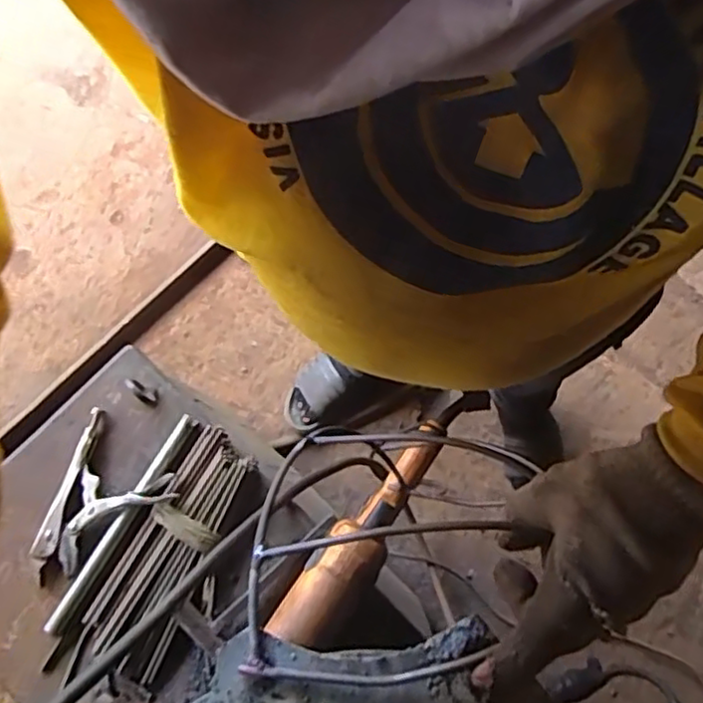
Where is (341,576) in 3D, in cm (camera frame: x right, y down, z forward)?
(-0.9, 21.3, 65.4)

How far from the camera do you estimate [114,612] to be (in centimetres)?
69.7

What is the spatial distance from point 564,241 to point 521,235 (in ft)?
0.052

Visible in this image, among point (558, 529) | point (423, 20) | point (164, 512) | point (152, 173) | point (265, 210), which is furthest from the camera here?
point (152, 173)

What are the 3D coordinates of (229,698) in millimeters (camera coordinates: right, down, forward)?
(-67, 193, 390)

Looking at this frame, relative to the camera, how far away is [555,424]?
1202 mm

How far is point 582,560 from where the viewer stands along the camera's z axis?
357 mm

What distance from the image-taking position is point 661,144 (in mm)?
200

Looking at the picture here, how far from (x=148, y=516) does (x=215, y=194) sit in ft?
1.642

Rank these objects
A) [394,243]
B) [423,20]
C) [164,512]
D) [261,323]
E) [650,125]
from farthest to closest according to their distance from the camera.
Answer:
1. [261,323]
2. [164,512]
3. [394,243]
4. [650,125]
5. [423,20]

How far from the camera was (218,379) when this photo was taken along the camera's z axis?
1298mm

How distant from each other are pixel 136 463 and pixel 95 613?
0.150 meters

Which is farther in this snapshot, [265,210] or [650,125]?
[265,210]

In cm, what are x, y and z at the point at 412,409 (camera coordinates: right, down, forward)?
(11.6, 10.8, 125.6)

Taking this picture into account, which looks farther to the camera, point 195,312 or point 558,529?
point 195,312

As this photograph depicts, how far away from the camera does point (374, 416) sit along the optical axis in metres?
1.264

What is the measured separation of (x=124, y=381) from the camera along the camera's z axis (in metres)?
0.754

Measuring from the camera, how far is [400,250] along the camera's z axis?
0.264 metres

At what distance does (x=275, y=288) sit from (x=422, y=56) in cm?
19.6

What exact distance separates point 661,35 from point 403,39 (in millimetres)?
70

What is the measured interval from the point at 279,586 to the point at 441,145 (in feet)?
1.895

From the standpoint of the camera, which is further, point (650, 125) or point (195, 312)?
point (195, 312)

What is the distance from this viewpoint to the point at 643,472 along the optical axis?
350 mm
